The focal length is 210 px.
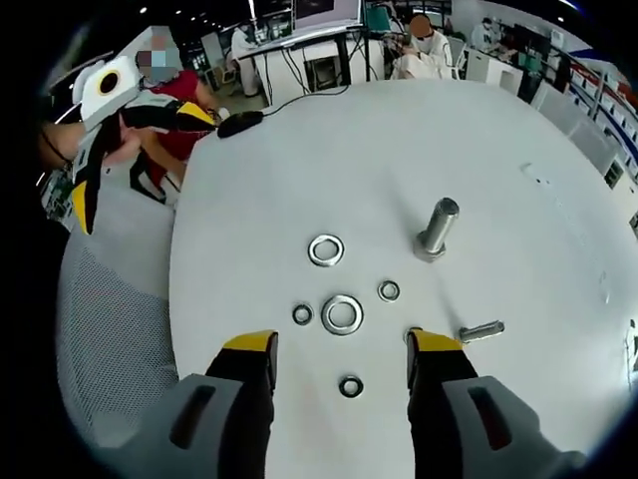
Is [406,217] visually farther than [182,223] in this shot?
No

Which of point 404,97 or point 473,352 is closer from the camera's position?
point 473,352

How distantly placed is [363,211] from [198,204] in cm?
25.1

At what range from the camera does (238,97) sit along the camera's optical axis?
2567 mm

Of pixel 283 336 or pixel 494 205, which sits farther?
pixel 494 205

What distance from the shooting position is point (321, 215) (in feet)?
0.769

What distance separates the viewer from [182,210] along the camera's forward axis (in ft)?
0.948

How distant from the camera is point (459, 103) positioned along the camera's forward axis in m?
0.371

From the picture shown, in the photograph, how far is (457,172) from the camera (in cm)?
24.4

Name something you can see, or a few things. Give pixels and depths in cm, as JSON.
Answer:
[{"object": "bare large bolt", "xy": [436, 229], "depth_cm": 15.2}]

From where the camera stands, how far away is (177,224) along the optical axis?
274 millimetres

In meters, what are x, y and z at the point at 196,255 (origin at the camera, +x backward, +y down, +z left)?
(-0.234, 0.017, 0.168)

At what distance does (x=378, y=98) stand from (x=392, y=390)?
52.2cm

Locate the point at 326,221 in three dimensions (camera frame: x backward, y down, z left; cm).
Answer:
(-23.0, -2.4, 0.2)

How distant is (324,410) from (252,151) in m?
0.383

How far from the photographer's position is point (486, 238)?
0.622 feet

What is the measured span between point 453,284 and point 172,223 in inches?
16.17

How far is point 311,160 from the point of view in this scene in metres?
0.289
